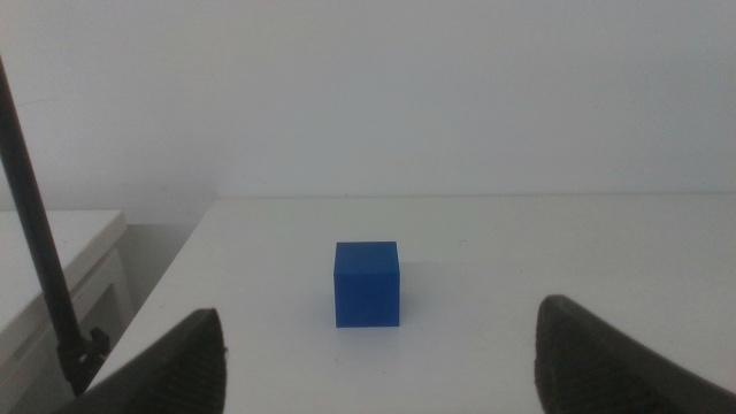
[INFO] the blue cube near (367, 283) grip opening: 5 centimeters
[INFO] depth to the thin dark rod near (41, 230): 43 centimeters
[INFO] object length the blue cube near (367, 283): 7 centimeters
